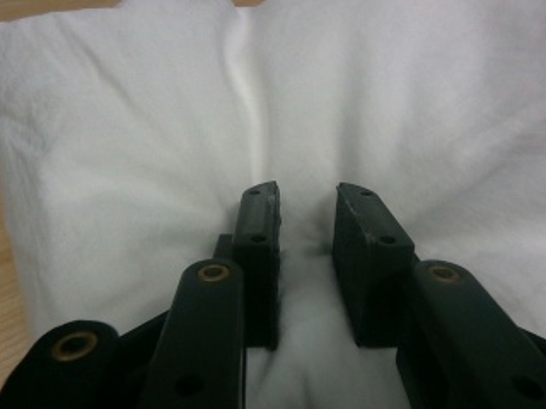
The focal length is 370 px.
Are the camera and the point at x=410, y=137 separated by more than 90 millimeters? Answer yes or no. Yes.
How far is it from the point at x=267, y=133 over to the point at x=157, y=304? About 83 millimeters.
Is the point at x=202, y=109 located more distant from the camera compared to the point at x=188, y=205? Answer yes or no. Yes.
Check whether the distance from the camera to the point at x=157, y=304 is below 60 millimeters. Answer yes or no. No.
